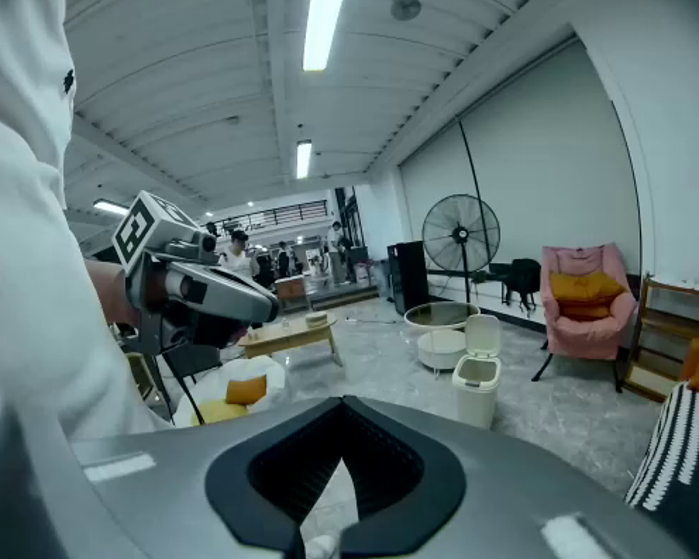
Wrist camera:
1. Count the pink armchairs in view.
There is one pink armchair.
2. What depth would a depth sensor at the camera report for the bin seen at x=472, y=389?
roughly 0.81 meters
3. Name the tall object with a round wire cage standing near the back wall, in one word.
Fan
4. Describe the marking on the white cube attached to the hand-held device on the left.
It has a black and white square pattern, like a printed coded marker.
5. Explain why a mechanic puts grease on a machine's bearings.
Grease reduces friction and wear so that the parts turn smoothly.
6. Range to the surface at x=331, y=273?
roughly 5.57 meters
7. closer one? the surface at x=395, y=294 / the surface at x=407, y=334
the surface at x=407, y=334
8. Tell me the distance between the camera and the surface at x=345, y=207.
roughly 6.09 meters
